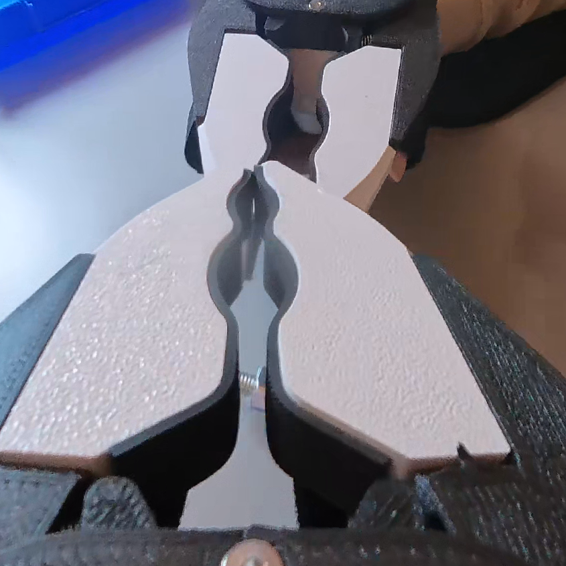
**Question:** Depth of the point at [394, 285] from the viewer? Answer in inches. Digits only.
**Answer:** 3.6

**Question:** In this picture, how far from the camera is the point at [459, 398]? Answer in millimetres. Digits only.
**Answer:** 75

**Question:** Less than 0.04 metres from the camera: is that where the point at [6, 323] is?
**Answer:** Nope.

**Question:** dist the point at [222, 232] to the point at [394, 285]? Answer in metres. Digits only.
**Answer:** 0.033

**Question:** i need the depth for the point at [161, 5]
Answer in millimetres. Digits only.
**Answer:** 395

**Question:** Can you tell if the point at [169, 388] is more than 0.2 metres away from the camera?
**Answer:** Nope.

